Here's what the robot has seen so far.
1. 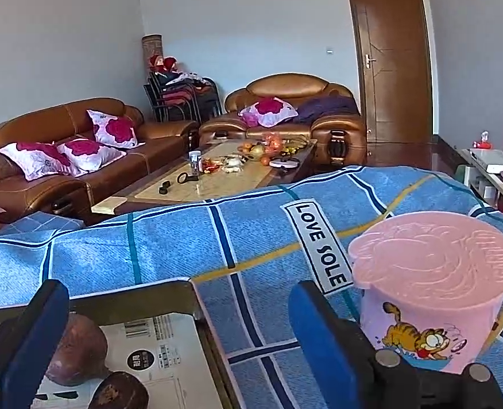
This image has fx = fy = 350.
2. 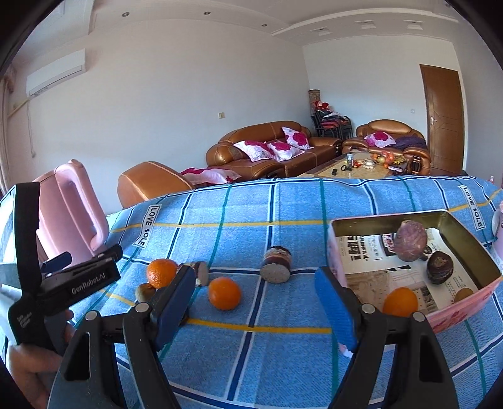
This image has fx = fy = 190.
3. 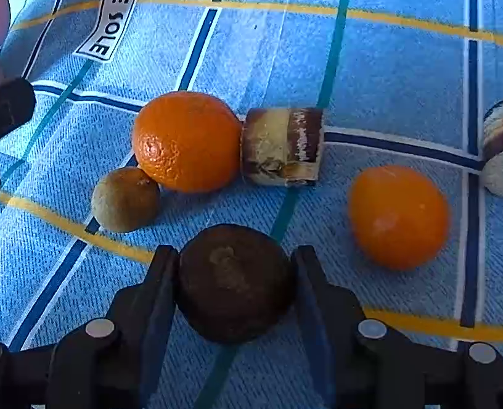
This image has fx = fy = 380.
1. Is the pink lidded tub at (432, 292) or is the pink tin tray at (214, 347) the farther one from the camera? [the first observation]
pink tin tray
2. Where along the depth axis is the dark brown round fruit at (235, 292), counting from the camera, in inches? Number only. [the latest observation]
4.1
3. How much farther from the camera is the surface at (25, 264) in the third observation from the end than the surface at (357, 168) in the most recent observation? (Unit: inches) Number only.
3.9
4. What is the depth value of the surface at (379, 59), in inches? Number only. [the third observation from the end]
144.8
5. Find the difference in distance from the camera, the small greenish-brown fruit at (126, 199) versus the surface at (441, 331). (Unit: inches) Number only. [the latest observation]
1.2
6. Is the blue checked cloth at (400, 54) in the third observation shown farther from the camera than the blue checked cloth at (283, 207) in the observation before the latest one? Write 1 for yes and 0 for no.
0
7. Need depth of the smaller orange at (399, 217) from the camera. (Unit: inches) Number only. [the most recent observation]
4.6
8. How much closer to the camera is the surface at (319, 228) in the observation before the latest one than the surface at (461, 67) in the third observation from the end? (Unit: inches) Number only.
100.6
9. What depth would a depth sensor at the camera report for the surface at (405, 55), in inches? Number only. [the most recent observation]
7.1
